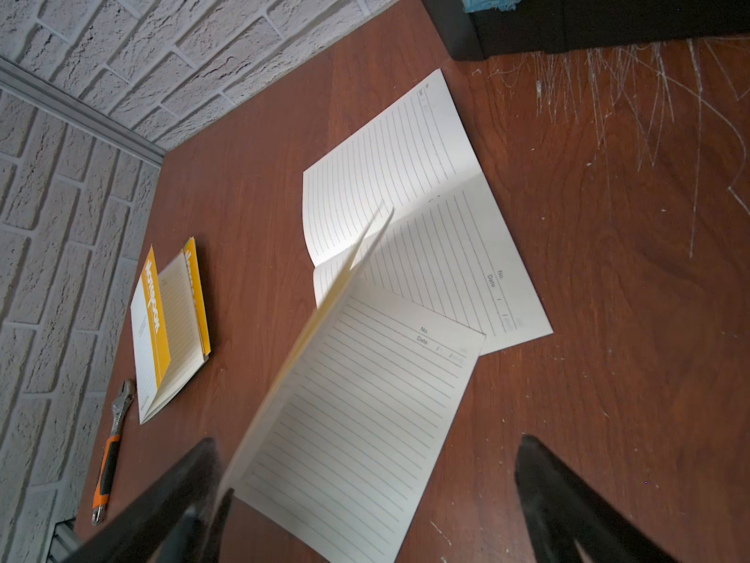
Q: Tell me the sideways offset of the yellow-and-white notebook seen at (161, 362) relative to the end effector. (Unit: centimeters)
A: 27.7 left
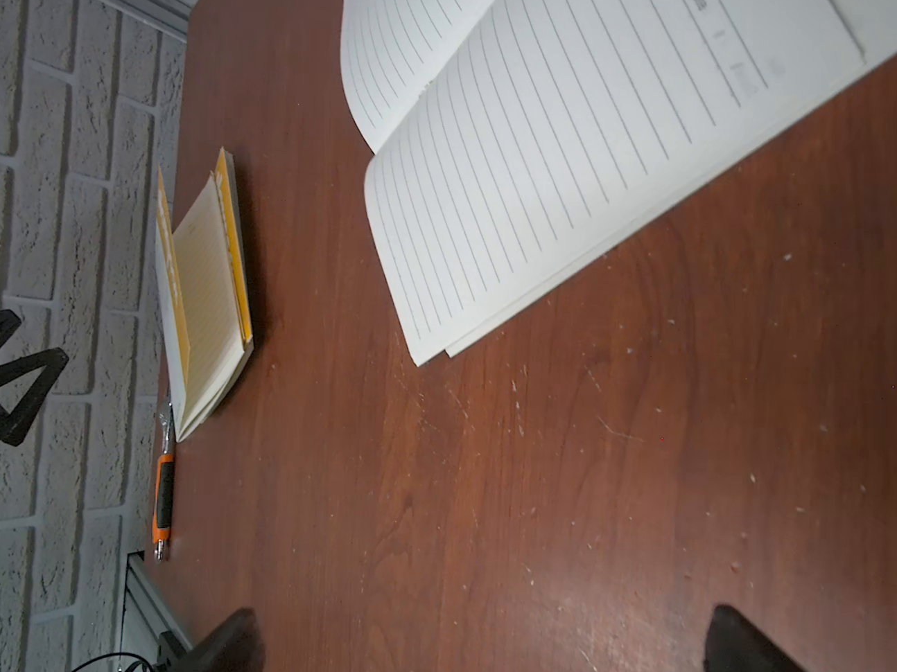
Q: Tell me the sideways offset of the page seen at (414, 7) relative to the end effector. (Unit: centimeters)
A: 4.5 left
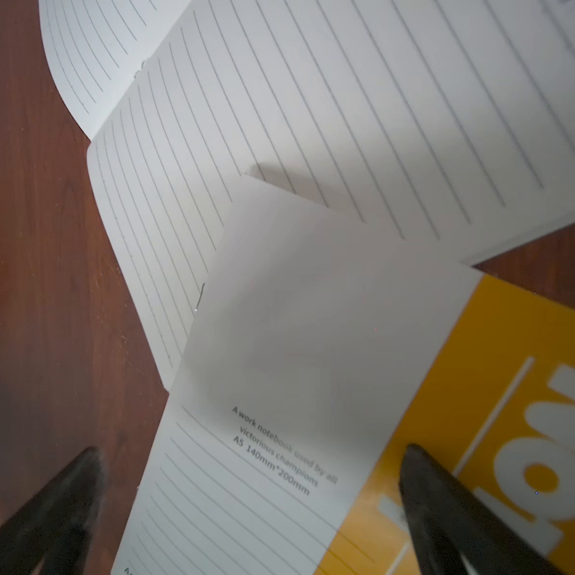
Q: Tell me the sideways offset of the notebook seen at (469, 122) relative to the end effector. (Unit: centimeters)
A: 5.4 right
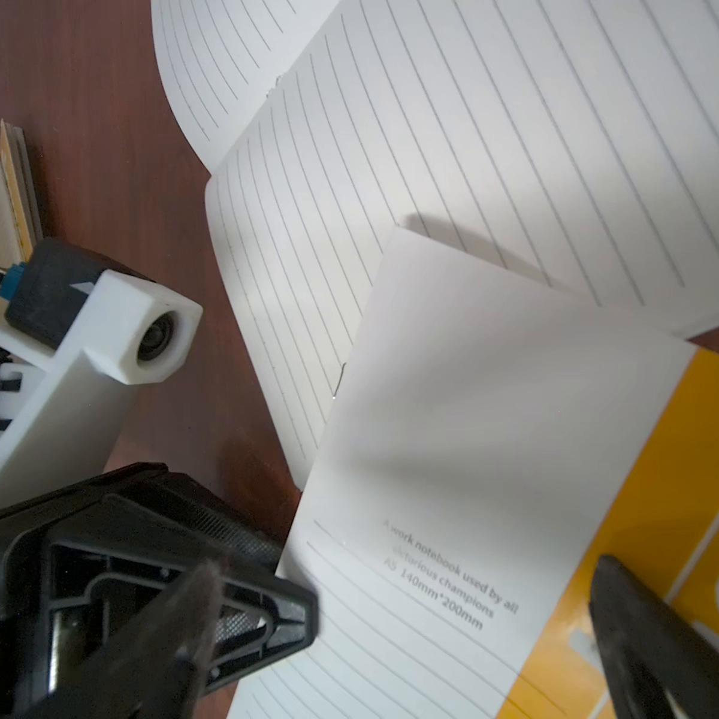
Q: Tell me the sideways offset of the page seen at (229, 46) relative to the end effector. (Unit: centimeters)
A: 7.4 left
